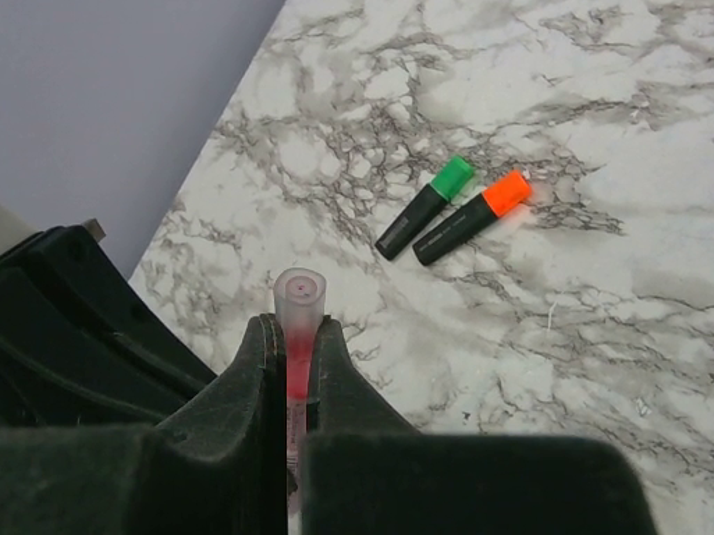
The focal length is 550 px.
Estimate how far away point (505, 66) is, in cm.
48.8
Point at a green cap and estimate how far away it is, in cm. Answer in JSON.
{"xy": [448, 183], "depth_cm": 46.3}
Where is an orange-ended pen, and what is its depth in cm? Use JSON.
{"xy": [501, 197], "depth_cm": 42.6}
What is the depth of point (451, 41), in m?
0.540
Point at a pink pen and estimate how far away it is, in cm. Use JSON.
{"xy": [299, 290], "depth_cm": 13.0}
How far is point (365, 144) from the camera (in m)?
0.563
